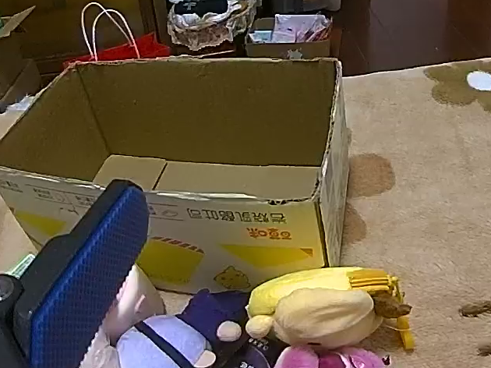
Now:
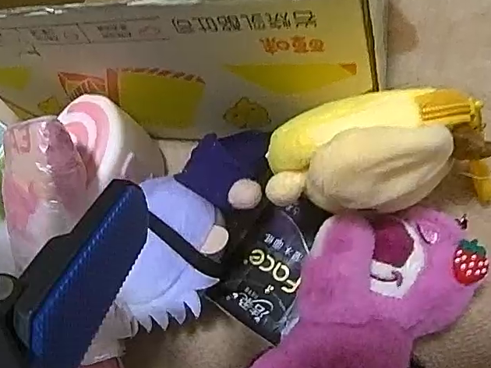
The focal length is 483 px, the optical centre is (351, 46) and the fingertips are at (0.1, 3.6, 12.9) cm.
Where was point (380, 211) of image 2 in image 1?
[323, 346]
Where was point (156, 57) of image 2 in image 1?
[170, 231]
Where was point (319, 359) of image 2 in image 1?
out of view
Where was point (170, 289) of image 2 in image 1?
out of view
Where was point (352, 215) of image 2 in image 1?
[303, 345]
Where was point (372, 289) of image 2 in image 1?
out of view
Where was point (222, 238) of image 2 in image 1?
[210, 359]
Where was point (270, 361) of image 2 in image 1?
out of view
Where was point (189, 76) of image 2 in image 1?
[193, 247]
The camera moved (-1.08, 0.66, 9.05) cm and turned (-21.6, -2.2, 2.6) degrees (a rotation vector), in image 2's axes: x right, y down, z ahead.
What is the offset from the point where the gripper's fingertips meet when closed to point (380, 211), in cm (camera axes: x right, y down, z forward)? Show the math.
Match in image 1: (323, 346)
Lens distortion: too large to triangulate
Estimated depth ≈ 16.3 cm
Right of the camera ≈ 1.0 cm
Down from the camera ≈ 5.8 cm
From the fingertips = (right, down, depth) − fingertips = (1.0, 5.8, 16.3) − (0.1, 3.6, 12.9) = (0.9, 2.2, 3.4) cm
Between the fingers? no
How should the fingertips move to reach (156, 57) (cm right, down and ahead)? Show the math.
Match in image 1: (170, 231)
Lens distortion: too large to triangulate
Estimated depth ≈ 19.6 cm
Right of the camera ≈ -8.4 cm
Down from the camera ≈ 0.5 cm
From the fingertips = (right, down, depth) − fingertips = (-8.4, 0.5, 19.6) − (0.1, 3.6, 12.9) = (-8.5, -3.1, 6.7) cm
Between the fingers? no
